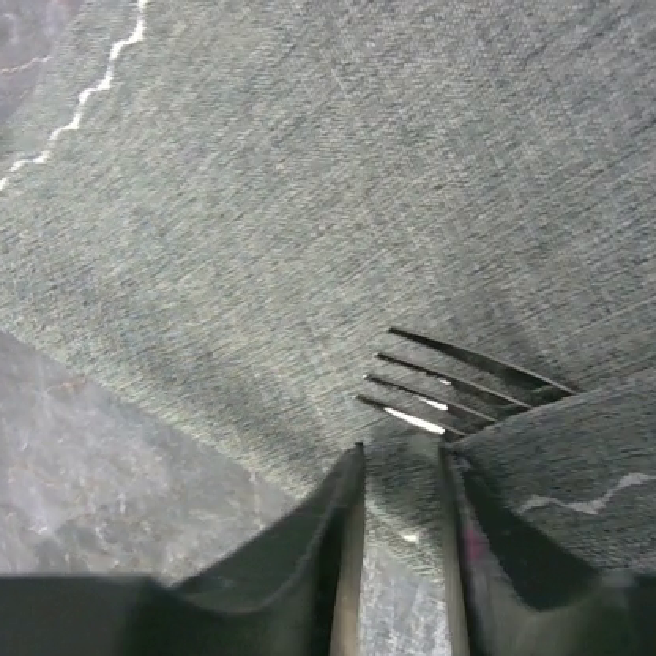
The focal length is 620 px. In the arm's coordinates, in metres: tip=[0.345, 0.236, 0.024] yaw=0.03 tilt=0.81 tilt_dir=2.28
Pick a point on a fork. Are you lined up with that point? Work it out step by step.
Fork: pixel (481, 406)
Where the gripper would land if lowered straight down: (424, 452)
Gap right in the picture: about 0.015 m
Gap up in the picture: about 0.016 m
Picture right, in the arm's axes = (cos(yaw), sin(yaw)) = (cos(0.03), sin(0.03)) = (1.000, 0.030)
Picture up, in the arm's axes = (-sin(yaw), cos(yaw)) = (-0.030, 1.000)
Move = gap right * picture right + gap up * picture up = 0.015 * (1.000, 0.030) + 0.016 * (-0.030, 1.000) = (0.015, 0.016) m
New position = tip + move = (0.345, 0.236) + (0.015, 0.016) = (0.360, 0.252) m
Distance to move = sqrt(0.015^2 + 0.016^2) = 0.022 m
Lined up (within 0.02 m)? 0.022 >= 0.02, so no
